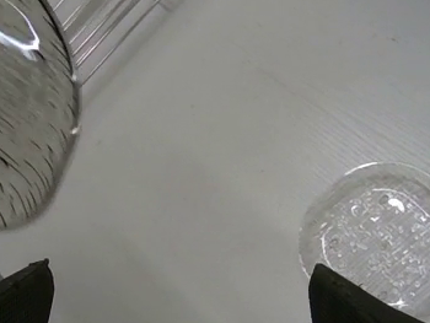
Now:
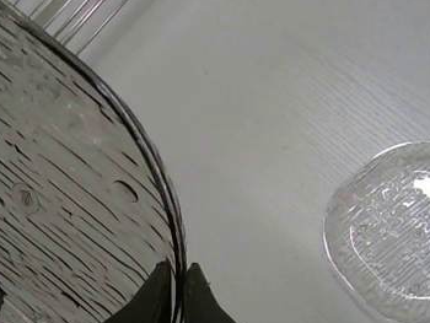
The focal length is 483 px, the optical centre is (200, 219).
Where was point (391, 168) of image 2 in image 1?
[358, 187]
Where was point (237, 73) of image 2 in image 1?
[220, 105]
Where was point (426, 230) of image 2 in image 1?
[391, 242]
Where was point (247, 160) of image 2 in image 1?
[229, 182]
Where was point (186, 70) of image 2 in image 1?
[173, 103]
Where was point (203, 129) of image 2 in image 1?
[189, 156]
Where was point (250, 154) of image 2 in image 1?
[231, 177]
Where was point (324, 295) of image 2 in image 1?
[301, 304]
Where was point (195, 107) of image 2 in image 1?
[182, 136]
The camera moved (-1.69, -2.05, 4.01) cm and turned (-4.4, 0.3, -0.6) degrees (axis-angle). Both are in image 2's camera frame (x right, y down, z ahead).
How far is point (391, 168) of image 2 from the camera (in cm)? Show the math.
In image 1: (358, 187)
Lens distortion: small
Corrected for the turn = (358, 187) rotated by (4.4, -0.3, 0.6) degrees = (357, 151)
Disparity in x = 357 - 391 = -34 px
Pixels from centre = 357 - 200 = 157 px
Depth = (focal length · move right - pixels from centre · move ahead) / disparity = (483 · (-1.69) - 157 · 4.01) / (-34) = (-816.27 - 629.57) / (-34) = -1445.84 / (-34) = 42.5 cm
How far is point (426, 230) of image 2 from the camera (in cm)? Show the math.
In image 1: (391, 242)
Lens distortion: small
Corrected for the turn = (391, 242) rotated by (4.4, -0.3, 0.6) degrees = (388, 207)
Disparity in x = 388 - 426 = -38 px
Pixels from centre = 388 - 200 = 188 px
Depth = (focal length · move right - pixels from centre · move ahead) / disparity = (483 · (-1.69) - 188 · 4.01) / (-38) = (-816.27 - 753.88) / (-38) = -1570.15 / (-38) = 41.3 cm
